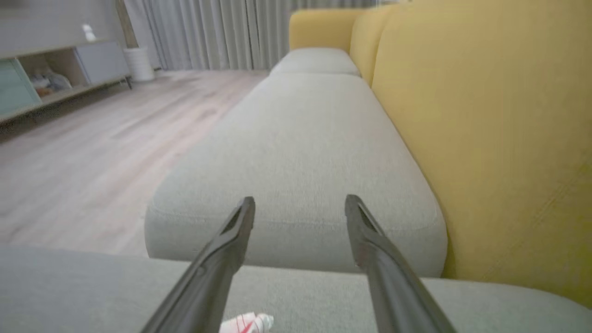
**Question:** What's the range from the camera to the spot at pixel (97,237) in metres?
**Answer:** 0.78

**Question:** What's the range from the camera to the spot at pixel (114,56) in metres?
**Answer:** 2.14

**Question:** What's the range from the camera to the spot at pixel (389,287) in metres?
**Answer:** 0.07

